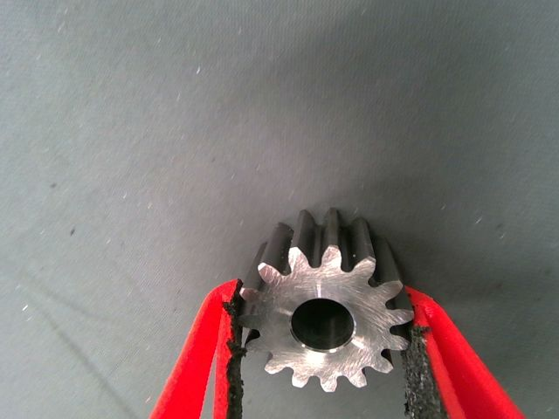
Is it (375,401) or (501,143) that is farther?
(375,401)

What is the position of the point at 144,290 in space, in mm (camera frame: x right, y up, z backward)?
(-48, -26, -114)

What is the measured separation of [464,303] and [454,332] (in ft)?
0.098

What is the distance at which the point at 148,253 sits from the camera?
10.9 cm

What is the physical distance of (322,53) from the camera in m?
0.081

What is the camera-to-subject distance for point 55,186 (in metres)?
0.106

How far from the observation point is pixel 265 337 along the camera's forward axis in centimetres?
8.3

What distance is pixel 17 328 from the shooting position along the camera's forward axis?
131mm

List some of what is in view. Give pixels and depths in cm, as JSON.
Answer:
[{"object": "silver planetary gear", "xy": [367, 328], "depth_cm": 8.0}]

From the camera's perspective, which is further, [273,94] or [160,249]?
[160,249]

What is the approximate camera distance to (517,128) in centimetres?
8.0

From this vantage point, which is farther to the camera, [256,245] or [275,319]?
[256,245]

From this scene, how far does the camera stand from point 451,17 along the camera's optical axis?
0.245 feet

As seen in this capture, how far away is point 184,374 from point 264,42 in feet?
0.250

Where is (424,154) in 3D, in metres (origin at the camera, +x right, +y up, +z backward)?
(0.035, 0.015, -0.085)

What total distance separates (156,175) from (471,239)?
0.090 meters

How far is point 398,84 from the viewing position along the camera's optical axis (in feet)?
0.265

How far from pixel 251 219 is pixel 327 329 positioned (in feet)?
0.120
